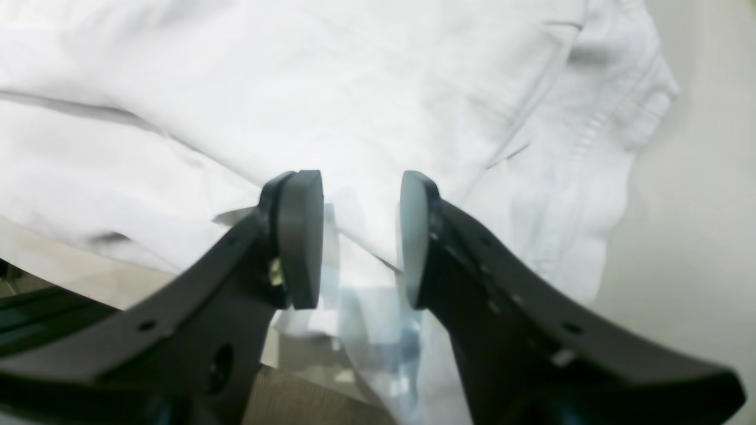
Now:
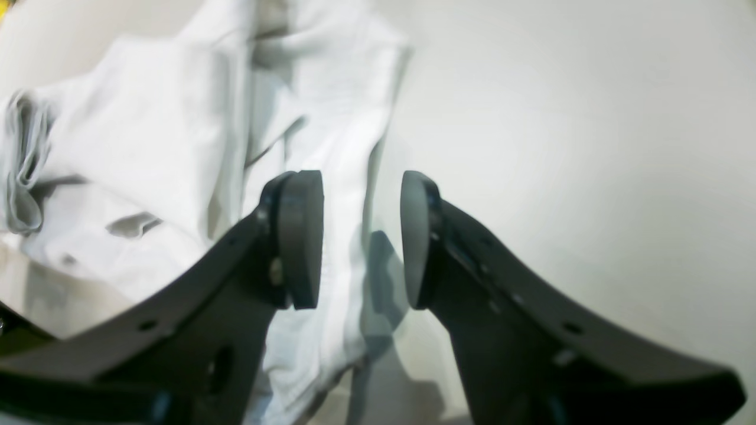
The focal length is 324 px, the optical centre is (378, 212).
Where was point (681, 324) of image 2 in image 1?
[600, 294]
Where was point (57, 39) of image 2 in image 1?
out of view
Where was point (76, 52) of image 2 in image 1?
out of view
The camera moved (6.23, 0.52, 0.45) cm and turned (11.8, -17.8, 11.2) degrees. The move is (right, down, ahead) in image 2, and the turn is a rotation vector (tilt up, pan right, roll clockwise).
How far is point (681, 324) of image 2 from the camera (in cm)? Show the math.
In image 1: (600, 294)
Lens distortion: small
Without the rotation = (600, 294) rotated by (-11.8, 17.8, -11.2) degrees = (855, 336)
Disparity in x = 855 − 681 = 174 px
Pixels from centre = 855 − 378 = 477 px
Depth = (focal length × move right − pixels from centre × move ahead) ÷ disparity = (324 × 6.23 − 477 × 0.45) ÷ 174 = (2018.52 − 214.65) ÷ 174 = 1803.87 ÷ 174 = 10.4 cm
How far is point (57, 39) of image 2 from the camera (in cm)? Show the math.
In image 1: out of view, so can't triangulate
Depth by eye ≈ 31.3 cm
